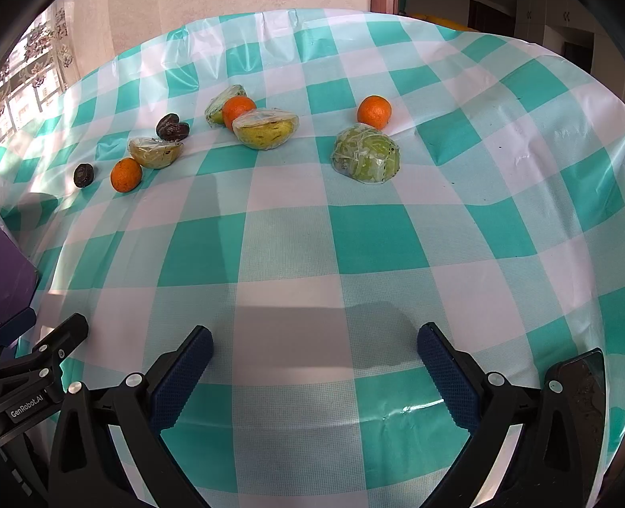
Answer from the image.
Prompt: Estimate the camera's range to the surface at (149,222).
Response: approximately 16.6 cm

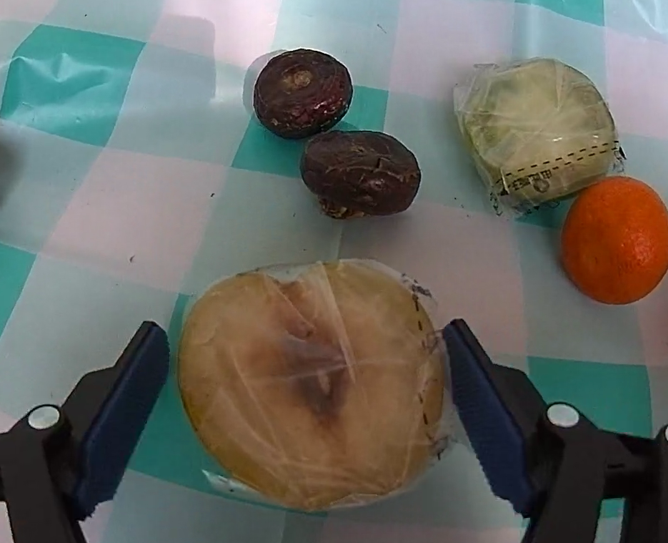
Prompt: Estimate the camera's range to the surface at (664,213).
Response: approximately 11.8 cm

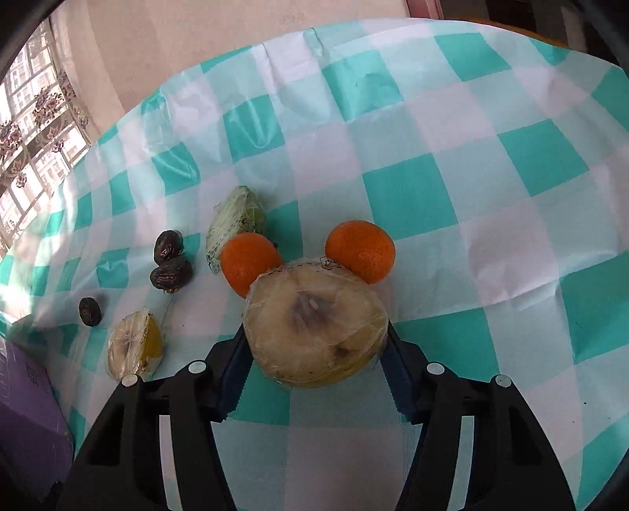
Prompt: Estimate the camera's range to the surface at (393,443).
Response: approximately 8.5 cm

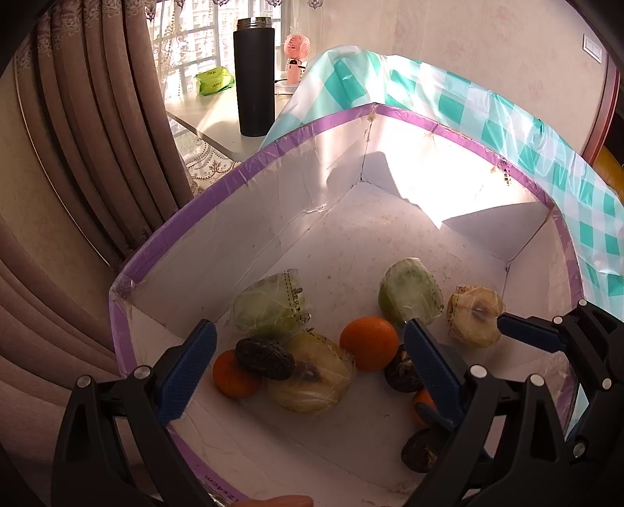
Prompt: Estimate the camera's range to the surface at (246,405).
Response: approximately 15.7 cm

